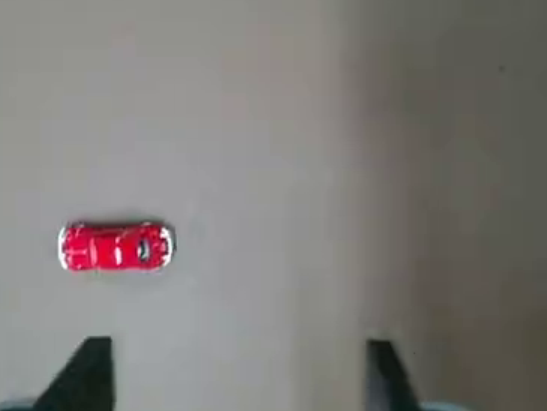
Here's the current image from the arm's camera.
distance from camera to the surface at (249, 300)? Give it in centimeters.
About 62.2 cm.

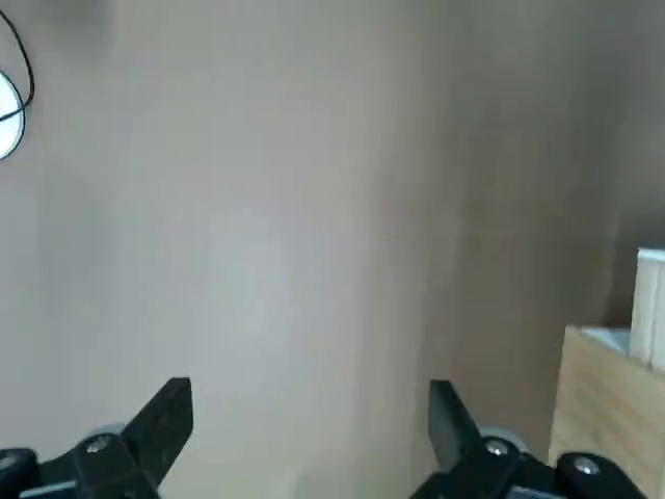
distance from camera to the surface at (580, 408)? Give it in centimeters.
About 55.6 cm.

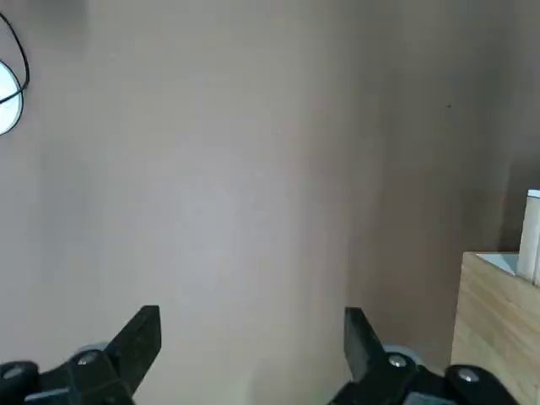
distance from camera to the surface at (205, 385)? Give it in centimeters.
About 66.6 cm.

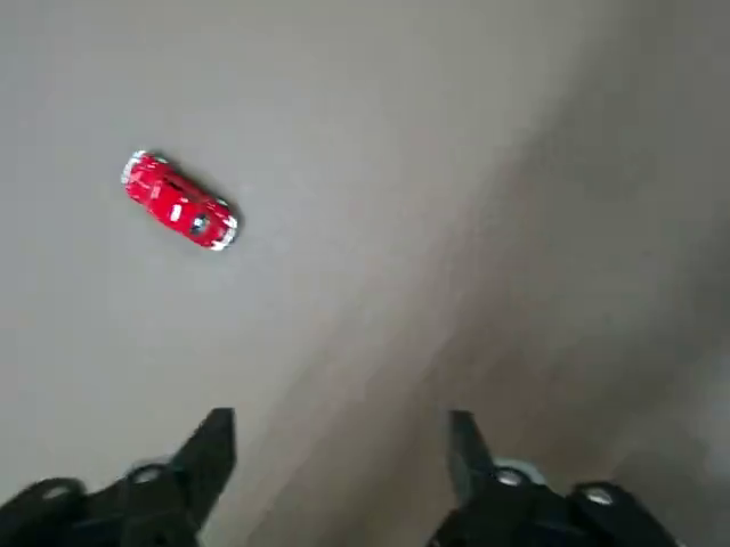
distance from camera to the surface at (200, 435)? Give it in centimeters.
About 12.2 cm.

